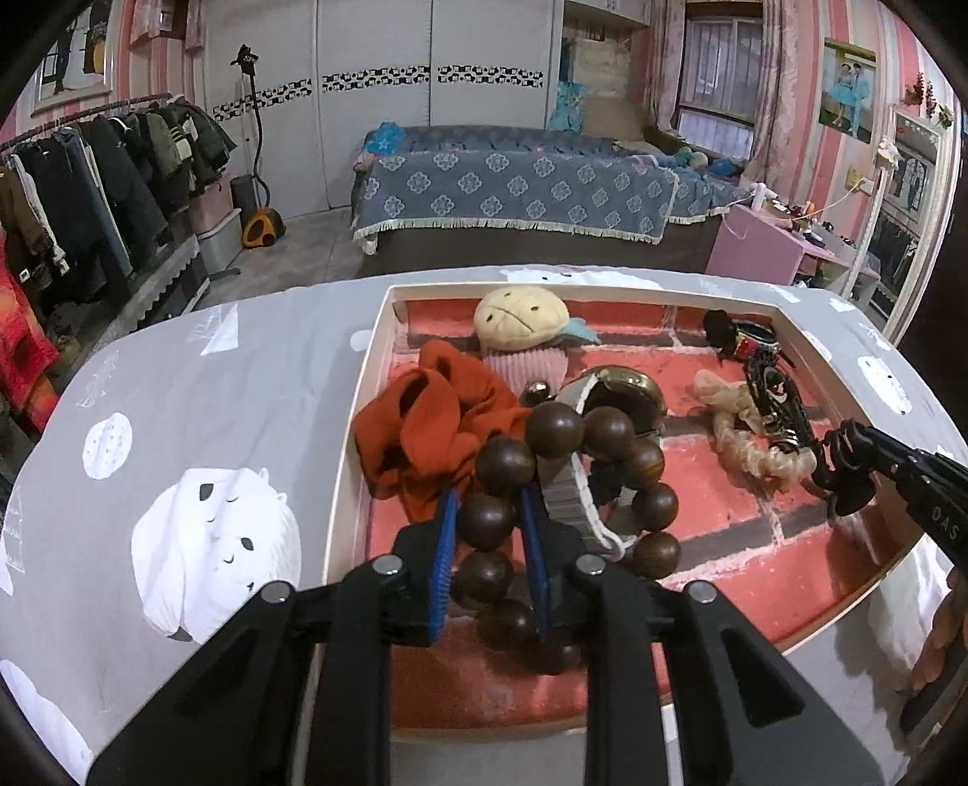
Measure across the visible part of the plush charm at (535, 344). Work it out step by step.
Actual span ≈ 6.3 cm
Endpoints: (484, 298), (566, 372)
Apparent span = √((566 - 484)² + (372 - 298)²) = 110 px
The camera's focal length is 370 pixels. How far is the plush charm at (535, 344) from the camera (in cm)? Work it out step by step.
Distance = focal length · actual span / apparent span = 370 · 6.3 / 110 = 21.2 cm
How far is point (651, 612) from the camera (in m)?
0.062
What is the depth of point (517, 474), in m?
0.120
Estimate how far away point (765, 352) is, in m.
0.220
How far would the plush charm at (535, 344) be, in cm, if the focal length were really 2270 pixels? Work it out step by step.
Distance = focal length · actual span / apparent span = 2270 · 6.3 / 110 = 130.0 cm
